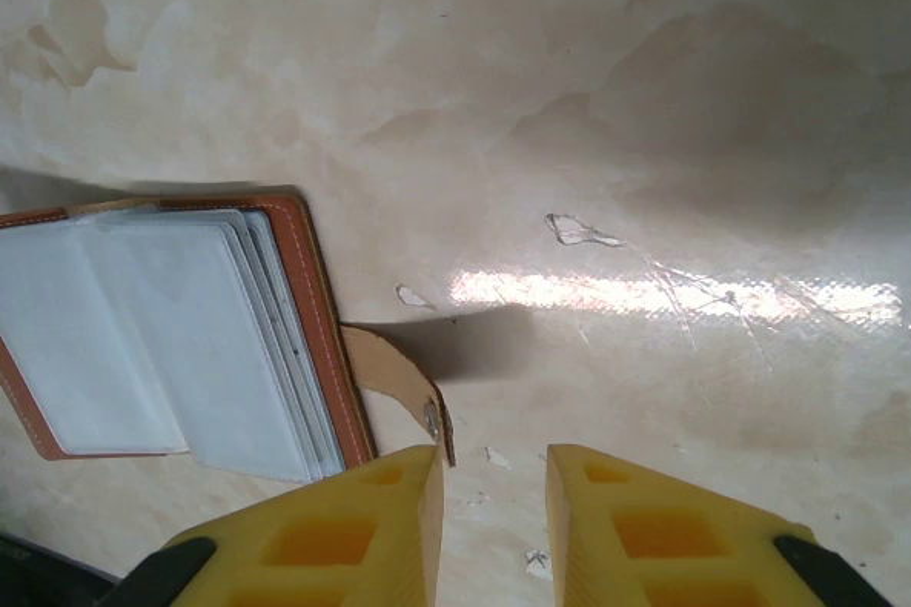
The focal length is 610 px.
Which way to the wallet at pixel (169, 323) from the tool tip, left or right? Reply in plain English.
Left!

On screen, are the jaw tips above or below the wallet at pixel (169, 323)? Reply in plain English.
In the image, the jaw tips are below the wallet at pixel (169, 323).

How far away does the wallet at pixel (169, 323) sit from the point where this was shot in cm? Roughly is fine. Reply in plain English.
Close to 19cm.

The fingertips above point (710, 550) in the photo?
Yes.

